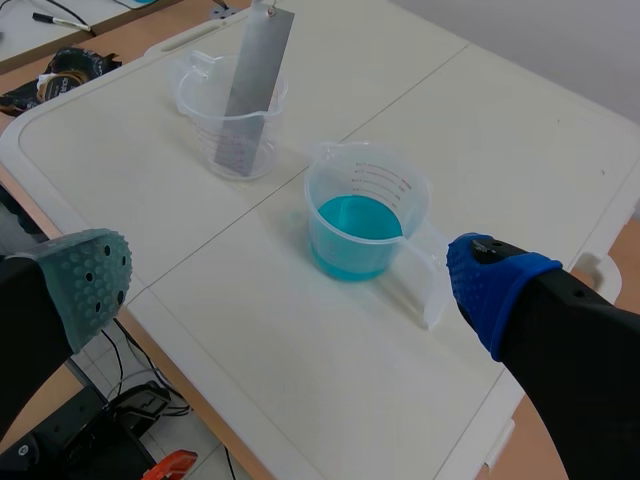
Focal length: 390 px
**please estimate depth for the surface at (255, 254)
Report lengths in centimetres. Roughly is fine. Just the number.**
35

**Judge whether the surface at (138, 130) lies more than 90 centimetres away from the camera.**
No.

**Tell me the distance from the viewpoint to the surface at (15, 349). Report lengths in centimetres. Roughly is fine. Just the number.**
8

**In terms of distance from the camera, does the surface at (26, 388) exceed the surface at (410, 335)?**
No.

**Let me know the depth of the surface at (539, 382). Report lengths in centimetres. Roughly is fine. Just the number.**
8

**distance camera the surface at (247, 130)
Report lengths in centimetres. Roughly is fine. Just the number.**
33

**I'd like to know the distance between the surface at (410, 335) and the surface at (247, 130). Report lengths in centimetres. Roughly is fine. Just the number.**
22

